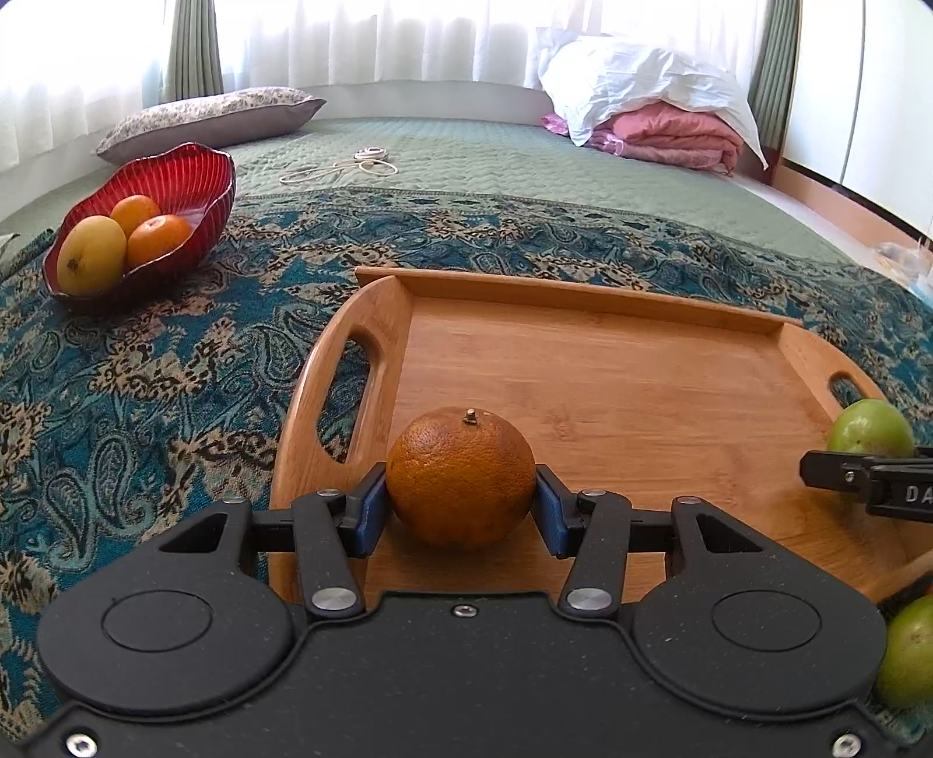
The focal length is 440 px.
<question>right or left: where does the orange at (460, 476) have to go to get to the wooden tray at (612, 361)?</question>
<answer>right</answer>
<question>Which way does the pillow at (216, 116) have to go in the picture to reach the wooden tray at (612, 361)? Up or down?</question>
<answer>down</answer>
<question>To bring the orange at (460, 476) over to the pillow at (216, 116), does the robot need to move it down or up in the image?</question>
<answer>up</answer>
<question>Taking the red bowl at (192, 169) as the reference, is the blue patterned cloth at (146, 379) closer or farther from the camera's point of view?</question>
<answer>closer</answer>
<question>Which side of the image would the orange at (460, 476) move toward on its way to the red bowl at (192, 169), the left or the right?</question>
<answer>left</answer>
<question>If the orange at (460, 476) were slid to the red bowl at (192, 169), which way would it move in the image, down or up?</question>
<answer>up</answer>
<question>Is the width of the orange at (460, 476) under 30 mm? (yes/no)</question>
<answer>no</answer>
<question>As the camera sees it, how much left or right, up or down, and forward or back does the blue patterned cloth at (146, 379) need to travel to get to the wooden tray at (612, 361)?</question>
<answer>right 290 mm, up 11 mm, forward 41 mm</answer>
